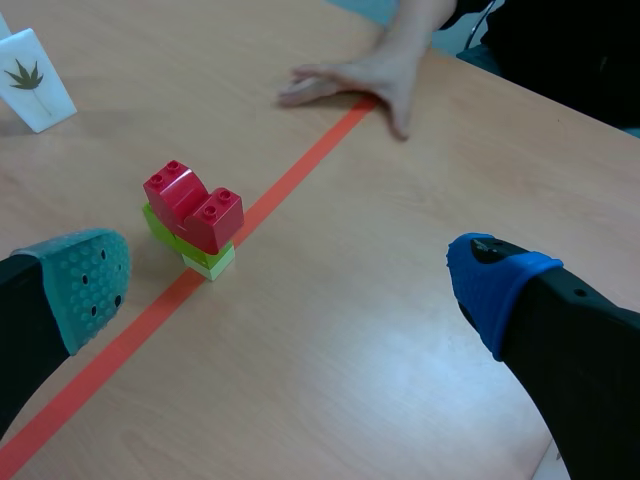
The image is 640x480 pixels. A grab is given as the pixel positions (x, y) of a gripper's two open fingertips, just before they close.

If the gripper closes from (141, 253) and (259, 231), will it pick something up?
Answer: No

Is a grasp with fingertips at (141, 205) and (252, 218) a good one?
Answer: Yes

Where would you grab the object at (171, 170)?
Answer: [[143, 196], [244, 236]]

